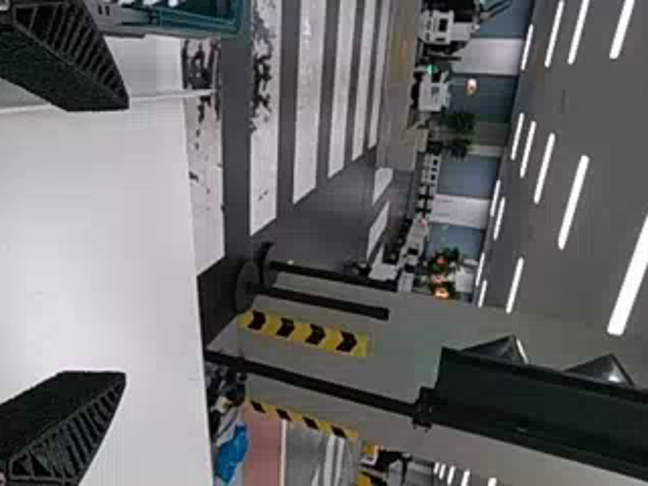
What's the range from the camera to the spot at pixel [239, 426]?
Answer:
Approximately 2.93 metres.
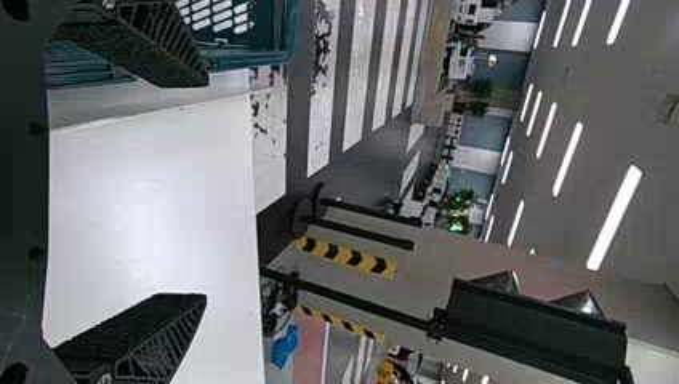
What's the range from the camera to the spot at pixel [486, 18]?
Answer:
Approximately 8.45 metres.
